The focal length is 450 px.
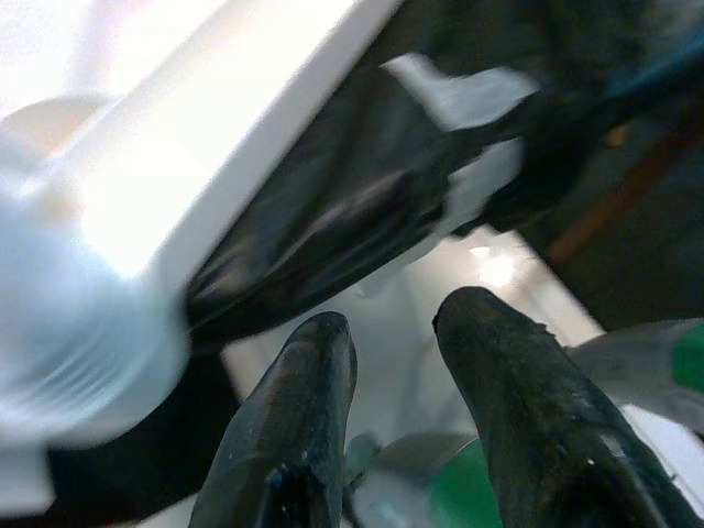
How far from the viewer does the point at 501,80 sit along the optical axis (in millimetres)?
227

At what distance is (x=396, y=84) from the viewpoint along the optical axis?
0.701 ft

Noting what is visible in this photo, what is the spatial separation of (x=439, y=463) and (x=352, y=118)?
240mm

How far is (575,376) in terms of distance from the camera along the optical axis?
2.54 inches

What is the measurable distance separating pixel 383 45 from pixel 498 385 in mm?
198

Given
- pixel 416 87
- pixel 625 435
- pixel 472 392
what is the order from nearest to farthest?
pixel 625 435, pixel 472 392, pixel 416 87

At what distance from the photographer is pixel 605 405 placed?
60mm

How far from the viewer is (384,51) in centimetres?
22.0

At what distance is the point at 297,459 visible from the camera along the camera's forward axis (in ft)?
0.193

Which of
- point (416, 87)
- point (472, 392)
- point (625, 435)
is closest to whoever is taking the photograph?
point (625, 435)

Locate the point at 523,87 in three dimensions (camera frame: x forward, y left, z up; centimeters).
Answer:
(22.9, -8.5, 9.2)

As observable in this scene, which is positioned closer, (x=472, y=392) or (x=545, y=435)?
(x=545, y=435)

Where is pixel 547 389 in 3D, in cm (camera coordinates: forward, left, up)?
(6.3, -2.7, -1.8)

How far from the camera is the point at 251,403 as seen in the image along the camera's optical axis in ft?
0.219

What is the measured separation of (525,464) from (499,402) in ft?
0.033

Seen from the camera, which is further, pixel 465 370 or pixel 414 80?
pixel 414 80

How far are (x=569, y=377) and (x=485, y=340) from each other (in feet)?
0.056

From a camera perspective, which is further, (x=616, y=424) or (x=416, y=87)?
(x=416, y=87)

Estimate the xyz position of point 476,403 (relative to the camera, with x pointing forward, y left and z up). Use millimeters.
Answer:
(80, -21, -24)

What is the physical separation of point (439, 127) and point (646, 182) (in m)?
0.955

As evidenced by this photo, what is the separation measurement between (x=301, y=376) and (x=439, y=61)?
0.201 meters

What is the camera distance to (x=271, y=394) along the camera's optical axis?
0.068 m

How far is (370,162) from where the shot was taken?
196 mm
